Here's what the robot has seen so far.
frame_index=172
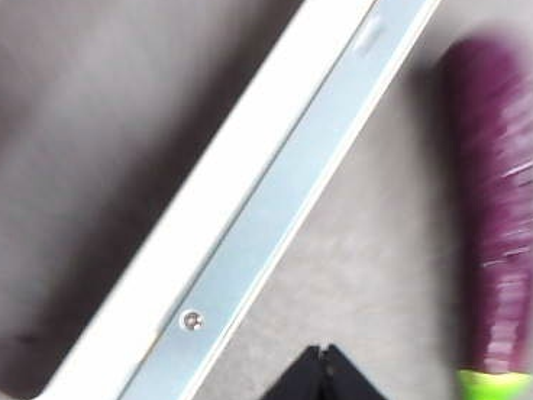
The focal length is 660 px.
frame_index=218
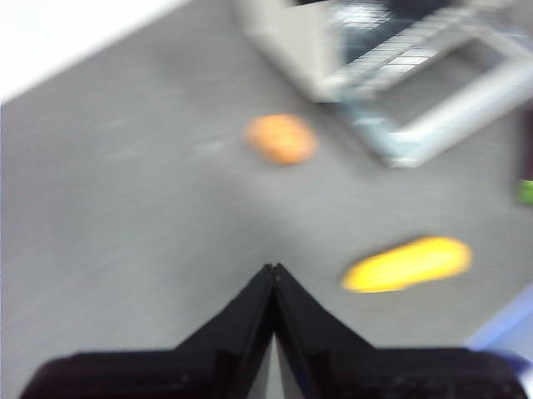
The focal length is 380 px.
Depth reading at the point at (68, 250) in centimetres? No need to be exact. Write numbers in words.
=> fifty-six centimetres
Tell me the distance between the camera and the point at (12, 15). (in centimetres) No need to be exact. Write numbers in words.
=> sixty-two centimetres
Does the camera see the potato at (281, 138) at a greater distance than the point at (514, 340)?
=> yes
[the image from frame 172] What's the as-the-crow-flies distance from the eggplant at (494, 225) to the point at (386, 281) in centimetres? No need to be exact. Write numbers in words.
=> six centimetres
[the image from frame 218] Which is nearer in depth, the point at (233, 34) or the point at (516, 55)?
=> the point at (516, 55)
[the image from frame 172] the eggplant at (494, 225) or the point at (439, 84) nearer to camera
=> the eggplant at (494, 225)
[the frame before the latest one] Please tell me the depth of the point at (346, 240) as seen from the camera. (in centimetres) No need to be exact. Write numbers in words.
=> twenty-nine centimetres
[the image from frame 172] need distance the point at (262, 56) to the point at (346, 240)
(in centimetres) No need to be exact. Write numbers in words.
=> nine centimetres
